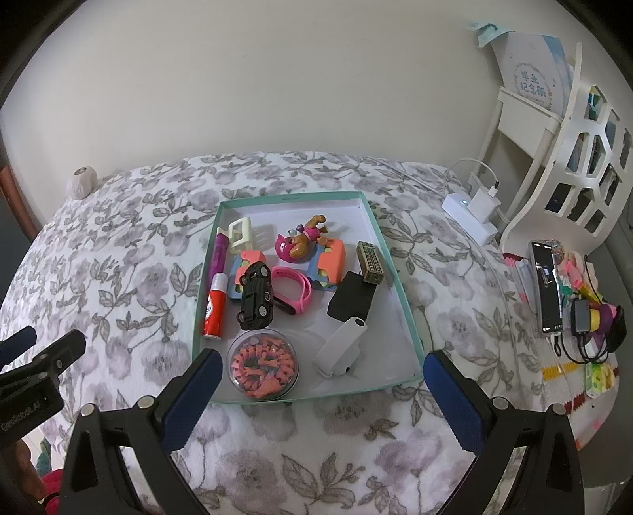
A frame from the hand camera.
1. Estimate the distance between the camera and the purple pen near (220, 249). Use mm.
approx. 289 mm
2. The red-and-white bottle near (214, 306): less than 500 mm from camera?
yes
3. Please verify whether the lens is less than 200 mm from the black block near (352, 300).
no
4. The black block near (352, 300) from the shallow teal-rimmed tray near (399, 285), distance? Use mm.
approx. 62 mm
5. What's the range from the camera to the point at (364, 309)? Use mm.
approx. 251 mm
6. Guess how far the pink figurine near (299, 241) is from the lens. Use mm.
approx. 298 mm
